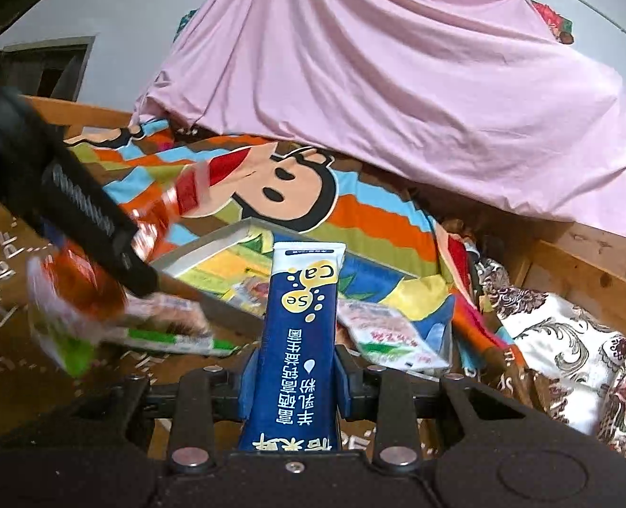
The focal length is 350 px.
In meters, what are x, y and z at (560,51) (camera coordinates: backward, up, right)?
(-0.608, 0.506, 0.617)

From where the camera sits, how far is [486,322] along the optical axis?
49.3 centimetres

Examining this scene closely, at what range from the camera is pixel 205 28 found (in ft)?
3.00

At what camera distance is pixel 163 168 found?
576mm

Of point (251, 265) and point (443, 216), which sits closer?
point (251, 265)

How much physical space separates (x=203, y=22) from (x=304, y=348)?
1.14 m

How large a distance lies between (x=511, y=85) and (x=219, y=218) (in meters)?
0.71

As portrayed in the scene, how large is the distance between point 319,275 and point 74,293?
133 millimetres

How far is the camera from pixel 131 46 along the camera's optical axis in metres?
1.15

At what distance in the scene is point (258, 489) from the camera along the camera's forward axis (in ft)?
0.15

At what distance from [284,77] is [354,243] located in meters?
0.58

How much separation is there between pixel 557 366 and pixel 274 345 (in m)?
0.41

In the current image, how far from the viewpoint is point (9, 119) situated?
0.242 feet

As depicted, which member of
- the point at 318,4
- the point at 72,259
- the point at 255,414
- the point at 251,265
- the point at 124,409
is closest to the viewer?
the point at 124,409

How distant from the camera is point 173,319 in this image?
303 millimetres

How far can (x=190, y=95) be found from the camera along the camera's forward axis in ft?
2.92

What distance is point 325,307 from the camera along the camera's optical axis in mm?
157

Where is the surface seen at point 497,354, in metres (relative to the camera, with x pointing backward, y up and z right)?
(-0.340, -0.108, 0.203)

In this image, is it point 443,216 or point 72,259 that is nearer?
point 72,259

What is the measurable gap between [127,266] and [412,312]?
42.5cm

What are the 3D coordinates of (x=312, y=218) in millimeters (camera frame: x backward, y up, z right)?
(-655, 65, -1)

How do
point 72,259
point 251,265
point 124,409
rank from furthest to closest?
point 251,265, point 72,259, point 124,409
